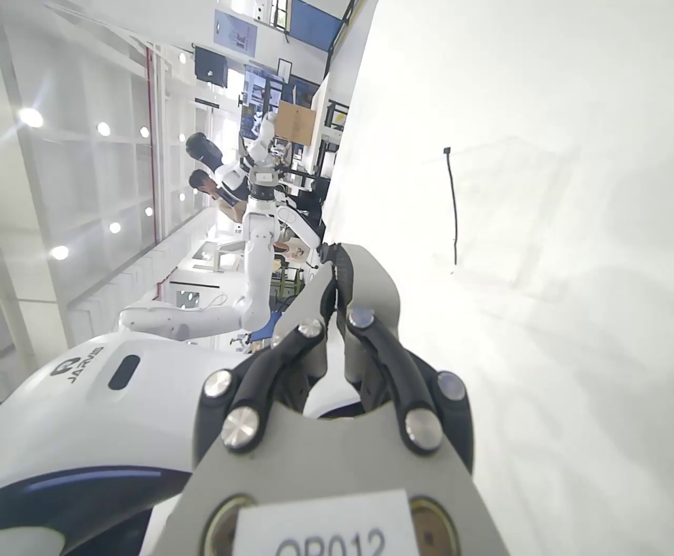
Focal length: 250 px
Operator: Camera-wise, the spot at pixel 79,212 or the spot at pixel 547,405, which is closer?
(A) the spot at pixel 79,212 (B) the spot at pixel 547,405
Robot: B
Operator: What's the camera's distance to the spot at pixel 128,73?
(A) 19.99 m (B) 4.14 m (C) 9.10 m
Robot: B
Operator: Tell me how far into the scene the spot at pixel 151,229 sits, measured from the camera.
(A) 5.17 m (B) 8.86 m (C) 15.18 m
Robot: A
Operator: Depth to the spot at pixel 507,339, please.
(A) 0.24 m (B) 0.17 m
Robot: B
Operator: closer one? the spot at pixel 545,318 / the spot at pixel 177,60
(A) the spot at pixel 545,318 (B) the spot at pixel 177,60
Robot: A
